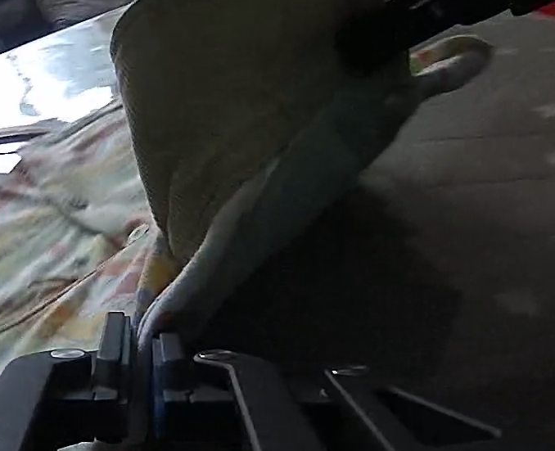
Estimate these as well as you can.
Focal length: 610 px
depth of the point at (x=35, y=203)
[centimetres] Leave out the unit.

36.2

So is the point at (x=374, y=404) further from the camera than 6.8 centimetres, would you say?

yes

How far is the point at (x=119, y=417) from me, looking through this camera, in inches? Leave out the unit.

4.0

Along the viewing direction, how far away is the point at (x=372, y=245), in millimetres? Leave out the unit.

312

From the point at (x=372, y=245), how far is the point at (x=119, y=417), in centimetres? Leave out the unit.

22.5

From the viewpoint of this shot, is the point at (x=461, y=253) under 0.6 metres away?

yes

